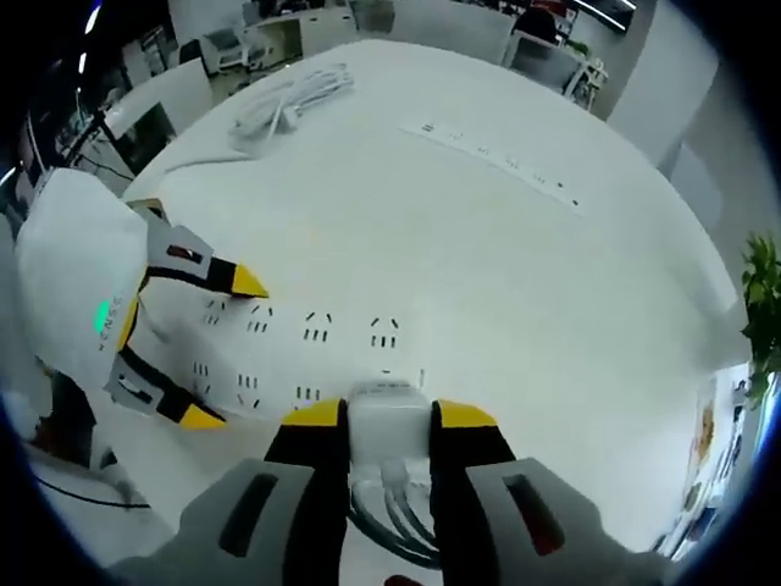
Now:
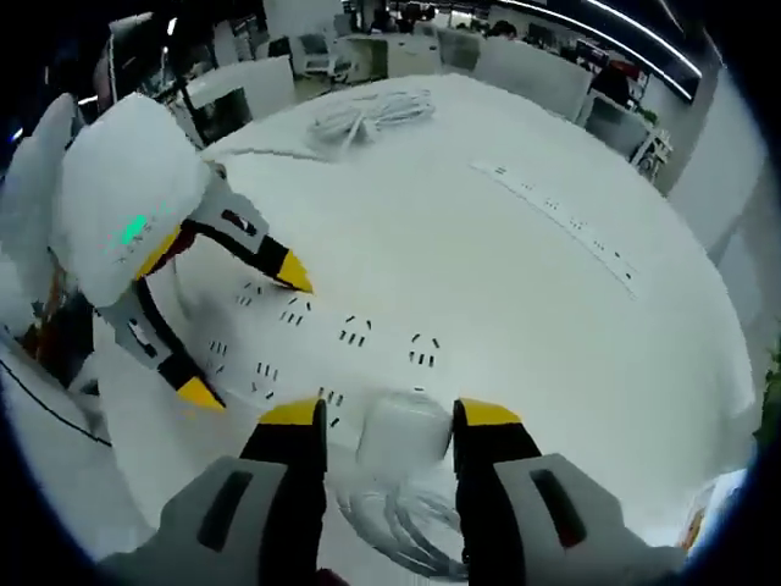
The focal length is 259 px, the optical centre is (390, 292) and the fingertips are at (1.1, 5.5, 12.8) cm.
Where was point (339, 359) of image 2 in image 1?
[309, 357]
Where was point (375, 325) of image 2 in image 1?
[334, 317]
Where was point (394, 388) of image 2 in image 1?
[363, 375]
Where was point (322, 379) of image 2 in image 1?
[298, 378]
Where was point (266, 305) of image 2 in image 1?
[232, 319]
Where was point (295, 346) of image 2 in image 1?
[267, 352]
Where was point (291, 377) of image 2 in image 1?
[270, 383]
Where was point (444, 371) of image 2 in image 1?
[407, 350]
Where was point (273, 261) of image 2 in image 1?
[225, 279]
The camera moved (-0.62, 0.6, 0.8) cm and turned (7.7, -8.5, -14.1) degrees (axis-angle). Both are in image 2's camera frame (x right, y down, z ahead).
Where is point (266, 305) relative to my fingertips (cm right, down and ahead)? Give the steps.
In image 1: (232, 319)
Lens distortion: too large to triangulate
Depth by eye ~ 17.5 cm
Right of the camera ~ -9.1 cm
Down from the camera ~ 1.0 cm
Offset = (right, down, depth) - fingertips = (-9.1, 1.0, 17.5) - (1.1, 5.5, 12.8) = (-10.2, -4.5, 4.7) cm
If I closed now, would that point be between the fingertips? no
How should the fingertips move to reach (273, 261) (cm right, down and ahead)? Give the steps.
In image 1: (225, 279)
Lens distortion: too large to triangulate
Depth by eye ~ 15.8 cm
Right of the camera ~ -7.7 cm
Down from the camera ~ -2.0 cm
Offset = (right, down, depth) - fingertips = (-7.7, -2.0, 15.8) - (1.1, 5.5, 12.8) = (-8.8, -7.5, 3.0) cm
If I closed now, would that point be between the fingertips? no
